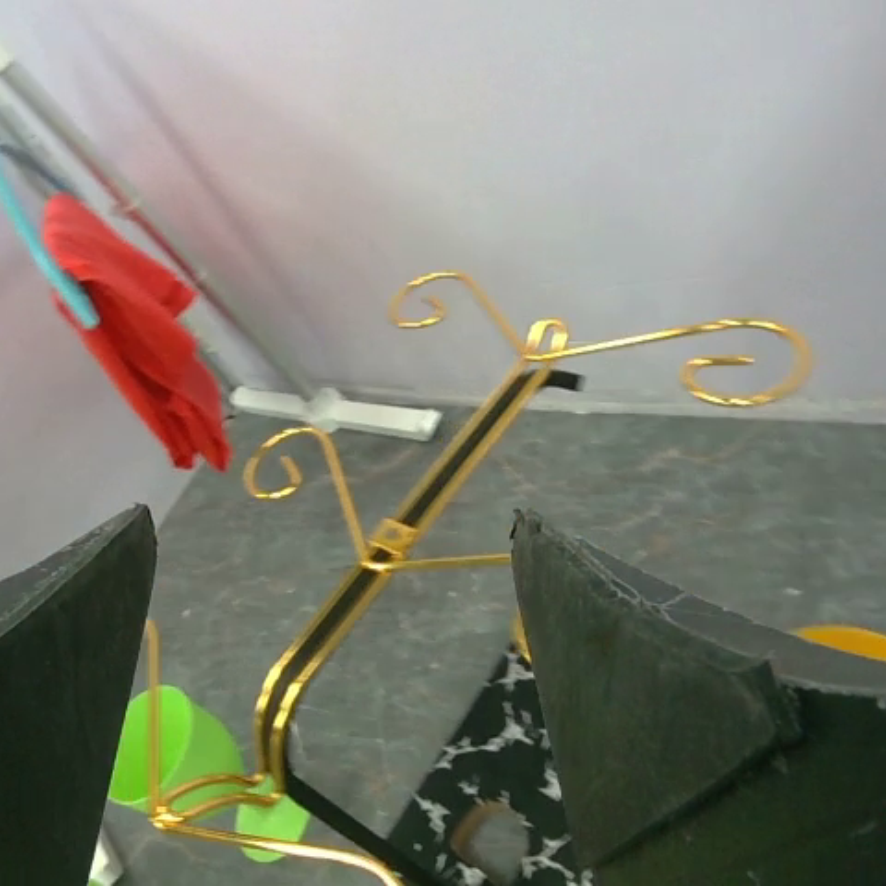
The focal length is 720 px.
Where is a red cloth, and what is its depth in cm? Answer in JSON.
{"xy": [141, 346], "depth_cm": 61.1}
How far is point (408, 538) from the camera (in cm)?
35.3
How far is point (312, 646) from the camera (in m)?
0.337
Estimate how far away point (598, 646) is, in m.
0.099
